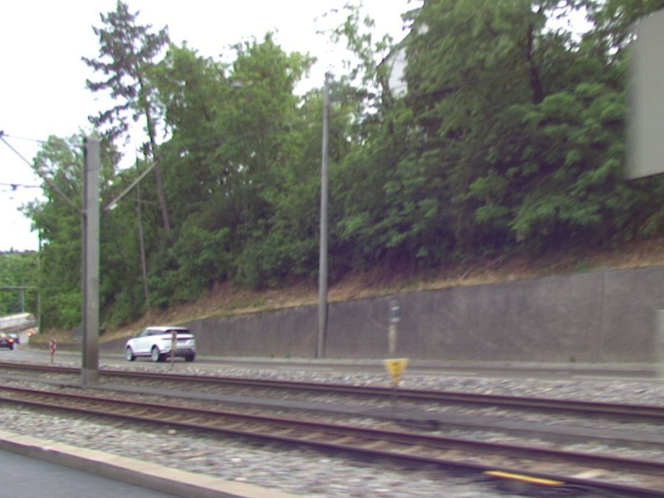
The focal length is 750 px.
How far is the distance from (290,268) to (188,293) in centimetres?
937

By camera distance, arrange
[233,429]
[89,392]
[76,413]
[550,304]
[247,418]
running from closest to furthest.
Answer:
[233,429]
[247,418]
[76,413]
[89,392]
[550,304]

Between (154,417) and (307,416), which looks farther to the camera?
(154,417)

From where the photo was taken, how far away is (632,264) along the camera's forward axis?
895 inches

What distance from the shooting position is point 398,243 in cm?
2998

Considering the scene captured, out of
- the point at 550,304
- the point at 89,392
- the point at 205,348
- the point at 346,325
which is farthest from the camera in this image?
the point at 205,348

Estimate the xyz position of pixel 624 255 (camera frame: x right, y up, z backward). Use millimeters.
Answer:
(9506, -180, -23860)

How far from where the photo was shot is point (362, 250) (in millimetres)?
34112

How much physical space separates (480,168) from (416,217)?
362 centimetres

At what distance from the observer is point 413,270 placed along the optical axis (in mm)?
31229

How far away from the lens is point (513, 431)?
32.9 ft

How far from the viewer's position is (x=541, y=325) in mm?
24246

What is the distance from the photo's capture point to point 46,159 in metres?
64.9

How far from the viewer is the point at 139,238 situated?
56.8m

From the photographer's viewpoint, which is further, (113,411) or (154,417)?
(113,411)

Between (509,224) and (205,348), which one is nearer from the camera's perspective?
(509,224)

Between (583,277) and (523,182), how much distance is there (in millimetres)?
5775

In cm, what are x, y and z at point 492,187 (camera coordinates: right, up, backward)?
(576, 212, -2672)

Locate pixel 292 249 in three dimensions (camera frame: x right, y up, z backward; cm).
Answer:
(-180, -4, -3529)

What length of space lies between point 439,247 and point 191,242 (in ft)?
61.7

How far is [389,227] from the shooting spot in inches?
1207

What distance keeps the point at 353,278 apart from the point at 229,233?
13.6 meters

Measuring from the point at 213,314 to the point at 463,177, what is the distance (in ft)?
53.9
